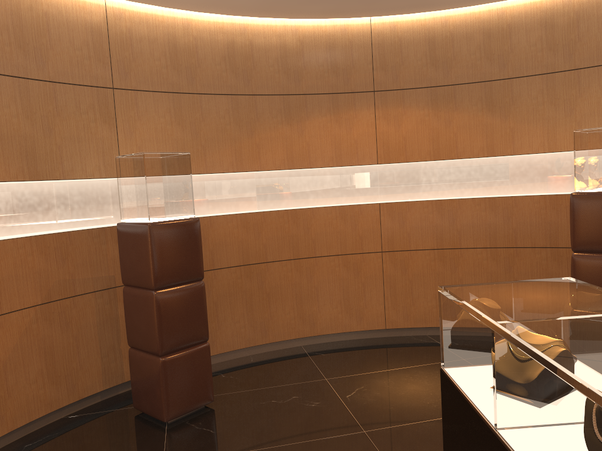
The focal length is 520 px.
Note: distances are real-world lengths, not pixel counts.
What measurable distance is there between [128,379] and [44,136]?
2122 mm

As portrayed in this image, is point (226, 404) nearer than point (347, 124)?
Yes

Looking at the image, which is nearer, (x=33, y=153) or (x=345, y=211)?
(x=33, y=153)

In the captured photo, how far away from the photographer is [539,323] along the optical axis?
1677 millimetres

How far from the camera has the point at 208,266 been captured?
4.97 m

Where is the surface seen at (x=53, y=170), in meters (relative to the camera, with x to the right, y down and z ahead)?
(-1.89, -0.42, 3.98)

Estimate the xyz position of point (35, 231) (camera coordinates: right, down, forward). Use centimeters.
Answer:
(-196, 5, 386)

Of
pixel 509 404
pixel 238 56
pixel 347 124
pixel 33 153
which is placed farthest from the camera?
pixel 347 124

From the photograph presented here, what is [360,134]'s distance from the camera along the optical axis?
5.38 metres

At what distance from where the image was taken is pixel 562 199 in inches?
196

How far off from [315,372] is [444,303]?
2.69 m

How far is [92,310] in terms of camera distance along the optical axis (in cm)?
423

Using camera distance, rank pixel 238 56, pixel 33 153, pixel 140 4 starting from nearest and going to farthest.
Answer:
pixel 33 153
pixel 140 4
pixel 238 56

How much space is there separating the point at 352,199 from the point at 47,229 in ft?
9.46

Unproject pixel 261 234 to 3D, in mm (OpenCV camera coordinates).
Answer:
(-397, 85, 5214)

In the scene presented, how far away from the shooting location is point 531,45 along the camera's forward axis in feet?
16.3

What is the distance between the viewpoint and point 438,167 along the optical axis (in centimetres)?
536

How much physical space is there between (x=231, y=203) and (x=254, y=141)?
0.65m

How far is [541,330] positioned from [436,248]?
388 cm

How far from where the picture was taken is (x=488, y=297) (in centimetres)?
206

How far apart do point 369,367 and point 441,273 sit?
1.37 meters

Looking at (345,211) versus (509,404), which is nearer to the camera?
(509,404)

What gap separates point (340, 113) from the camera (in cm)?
534
